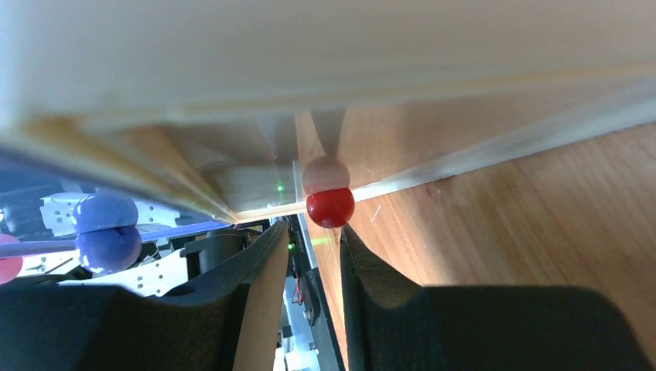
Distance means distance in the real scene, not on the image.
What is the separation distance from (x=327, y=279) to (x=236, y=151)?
306 millimetres

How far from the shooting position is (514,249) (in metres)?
0.093

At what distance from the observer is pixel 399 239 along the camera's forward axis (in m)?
0.166

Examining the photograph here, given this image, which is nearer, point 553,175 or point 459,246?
point 553,175

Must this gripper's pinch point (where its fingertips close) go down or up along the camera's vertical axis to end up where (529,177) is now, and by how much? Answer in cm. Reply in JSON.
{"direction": "up", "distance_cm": 2.1}

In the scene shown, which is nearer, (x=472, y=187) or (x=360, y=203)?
(x=472, y=187)

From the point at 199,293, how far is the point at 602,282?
0.084 m

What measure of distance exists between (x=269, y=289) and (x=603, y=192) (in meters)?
0.086

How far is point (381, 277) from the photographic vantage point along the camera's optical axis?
8.2 cm

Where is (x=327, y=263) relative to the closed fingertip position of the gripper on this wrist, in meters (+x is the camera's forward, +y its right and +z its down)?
(0.191, 0.009, 0.062)

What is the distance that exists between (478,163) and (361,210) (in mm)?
124

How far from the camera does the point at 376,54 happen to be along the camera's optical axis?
44 millimetres

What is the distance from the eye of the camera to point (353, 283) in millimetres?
82

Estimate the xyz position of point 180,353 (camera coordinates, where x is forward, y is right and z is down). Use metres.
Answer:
(0.048, -0.021, 0.025)

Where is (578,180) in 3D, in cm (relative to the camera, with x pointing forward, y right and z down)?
(7.2, 5.5, -0.1)

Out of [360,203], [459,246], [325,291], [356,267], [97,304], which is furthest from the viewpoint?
[325,291]

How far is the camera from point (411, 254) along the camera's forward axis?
0.155 meters

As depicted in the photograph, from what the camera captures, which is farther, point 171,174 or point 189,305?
point 171,174

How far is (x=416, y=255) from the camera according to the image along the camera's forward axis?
150 millimetres

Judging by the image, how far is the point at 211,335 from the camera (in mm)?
53

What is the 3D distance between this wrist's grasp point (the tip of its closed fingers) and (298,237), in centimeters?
33.7

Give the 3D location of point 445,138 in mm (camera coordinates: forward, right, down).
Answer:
(76, 28, -10)

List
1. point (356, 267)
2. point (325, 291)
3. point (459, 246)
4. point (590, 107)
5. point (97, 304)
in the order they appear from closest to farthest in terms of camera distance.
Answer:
point (97, 304), point (590, 107), point (356, 267), point (459, 246), point (325, 291)

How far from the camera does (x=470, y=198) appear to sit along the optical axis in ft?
0.356

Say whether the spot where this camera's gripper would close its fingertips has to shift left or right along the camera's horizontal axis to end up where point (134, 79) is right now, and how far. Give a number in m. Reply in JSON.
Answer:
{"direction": "left", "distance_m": 0.018}

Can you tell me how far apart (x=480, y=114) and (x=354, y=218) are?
0.175 metres

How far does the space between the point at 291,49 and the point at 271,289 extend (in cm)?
7.8
